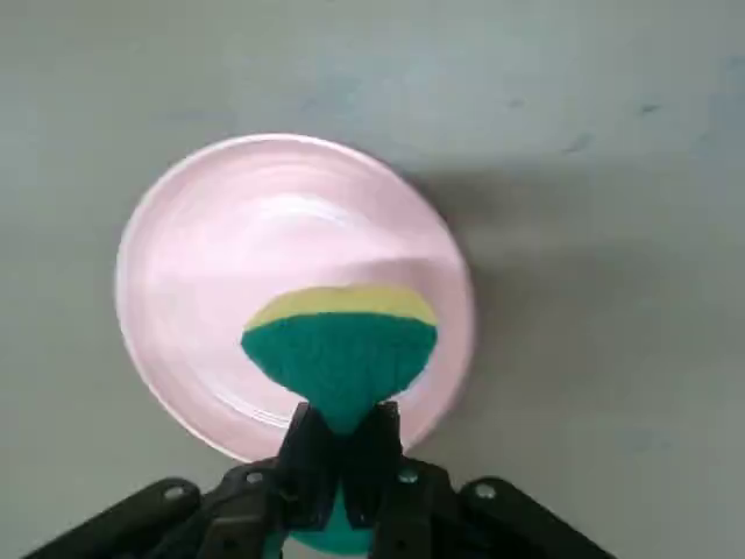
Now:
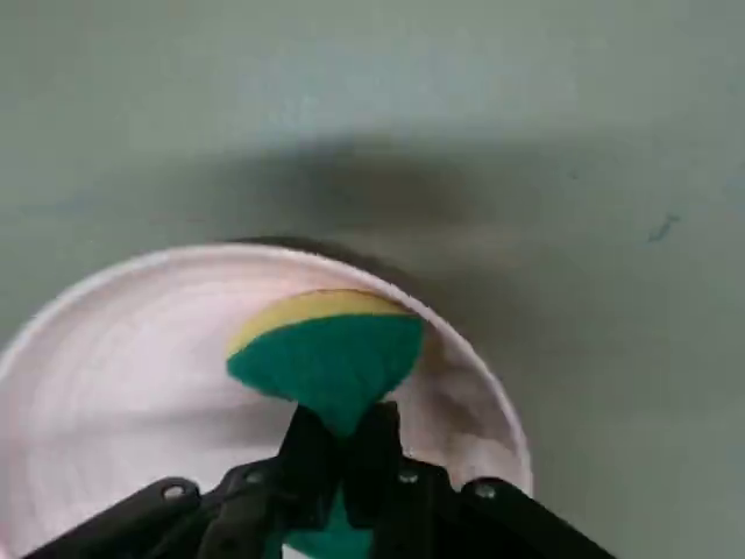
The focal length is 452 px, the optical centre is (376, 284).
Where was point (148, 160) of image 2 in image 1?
[232, 83]
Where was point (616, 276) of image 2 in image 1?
[544, 177]
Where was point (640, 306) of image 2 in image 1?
[562, 200]
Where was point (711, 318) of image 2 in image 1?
[615, 212]
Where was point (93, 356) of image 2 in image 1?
[188, 214]
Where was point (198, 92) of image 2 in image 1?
[267, 38]
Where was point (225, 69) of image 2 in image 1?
[285, 23]
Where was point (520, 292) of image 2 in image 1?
[476, 186]
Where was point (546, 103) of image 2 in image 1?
[495, 50]
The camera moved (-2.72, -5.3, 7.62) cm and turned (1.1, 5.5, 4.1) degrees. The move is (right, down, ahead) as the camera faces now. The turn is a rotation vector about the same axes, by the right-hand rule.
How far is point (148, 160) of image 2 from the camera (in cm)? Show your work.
In image 1: (232, 83)
Lens distortion: small
Corrected for the turn = (232, 83) rotated by (-1.1, -5.5, -4.1) degrees = (170, 99)
Shift in y = 99 - 160 = -61 px
Pixels from centre = 99 - 284 = -185 px
Depth = (focal length × move down - pixels from centre × move ahead) / shift = (452 × (-5.3) - (-185) × 7.62) / (-61) = (-2395.6 - (-1409.7)) / (-61) = -985.9 / (-61) = 16.2 cm
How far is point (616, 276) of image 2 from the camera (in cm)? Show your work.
In image 1: (544, 177)
Lens distortion: small
Corrected for the turn = (544, 177) rotated by (-1.1, -5.5, -4.1) degrees = (488, 179)
Shift in x = 488 - 616 = -128 px
Pixels from centre = 488 - 376 = 112 px
Depth = (focal length × move right - pixels from centre × move ahead) / shift = (452 × (-2.72) - 112 × 7.62) / (-128) = (-1229.44 - 853.44) / (-128) = -2082.88 / (-128) = 16.3 cm
